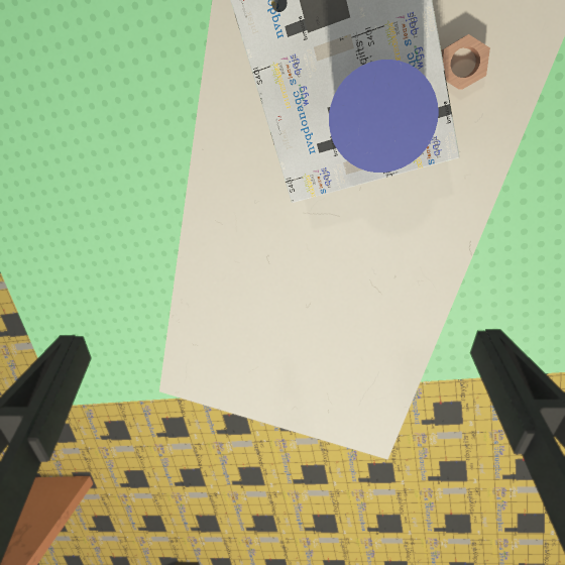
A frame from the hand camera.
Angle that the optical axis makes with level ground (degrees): 65°
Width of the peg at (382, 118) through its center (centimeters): 4.6cm
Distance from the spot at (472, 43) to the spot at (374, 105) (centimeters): 12.1cm
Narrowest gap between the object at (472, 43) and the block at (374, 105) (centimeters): 0.4cm
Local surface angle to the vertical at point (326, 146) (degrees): 90°
